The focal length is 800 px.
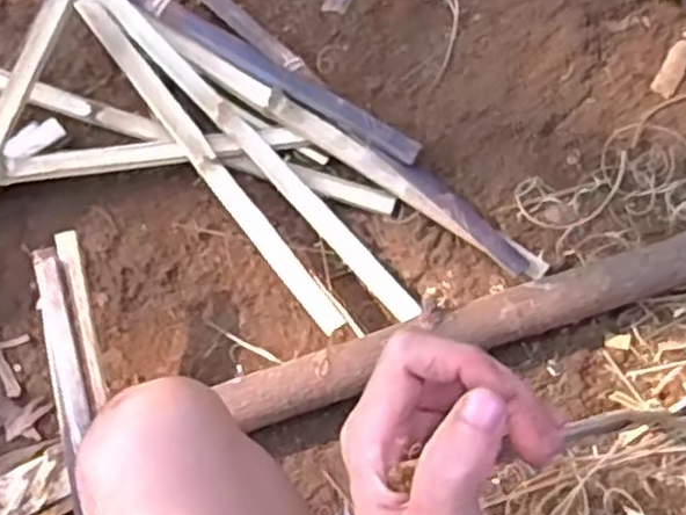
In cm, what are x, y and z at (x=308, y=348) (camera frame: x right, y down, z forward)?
(-3.9, 10.7, 93.9)

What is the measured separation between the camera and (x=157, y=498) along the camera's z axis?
0.475 metres

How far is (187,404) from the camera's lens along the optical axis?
1.664 feet

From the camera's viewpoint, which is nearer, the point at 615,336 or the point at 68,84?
the point at 615,336

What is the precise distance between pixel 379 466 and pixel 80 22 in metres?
0.975

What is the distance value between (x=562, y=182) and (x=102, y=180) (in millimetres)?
572

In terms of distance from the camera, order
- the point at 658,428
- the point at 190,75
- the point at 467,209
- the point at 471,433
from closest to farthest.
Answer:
the point at 471,433, the point at 658,428, the point at 467,209, the point at 190,75

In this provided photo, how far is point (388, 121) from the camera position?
40.15 inches

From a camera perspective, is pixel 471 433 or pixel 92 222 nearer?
pixel 471 433

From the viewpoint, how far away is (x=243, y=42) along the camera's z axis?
1061 millimetres

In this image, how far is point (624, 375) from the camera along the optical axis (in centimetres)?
87.5

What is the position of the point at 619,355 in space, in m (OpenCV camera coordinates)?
(0.317, 0.112, 0.882)

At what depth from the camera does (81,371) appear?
0.865 meters

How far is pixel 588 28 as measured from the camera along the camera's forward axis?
105.2cm

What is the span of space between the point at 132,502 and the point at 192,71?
68.5 centimetres

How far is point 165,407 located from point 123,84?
67.9cm

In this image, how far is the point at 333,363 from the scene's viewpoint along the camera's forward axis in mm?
865

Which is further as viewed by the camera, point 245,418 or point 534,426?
point 245,418

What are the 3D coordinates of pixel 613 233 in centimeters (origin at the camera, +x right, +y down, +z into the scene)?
(32.6, -2.9, 93.8)

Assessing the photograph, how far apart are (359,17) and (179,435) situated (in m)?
0.743

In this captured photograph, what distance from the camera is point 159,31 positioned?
3.514 ft

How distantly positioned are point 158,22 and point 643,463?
80.2 cm

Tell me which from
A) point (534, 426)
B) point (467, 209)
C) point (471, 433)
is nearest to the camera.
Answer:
point (471, 433)
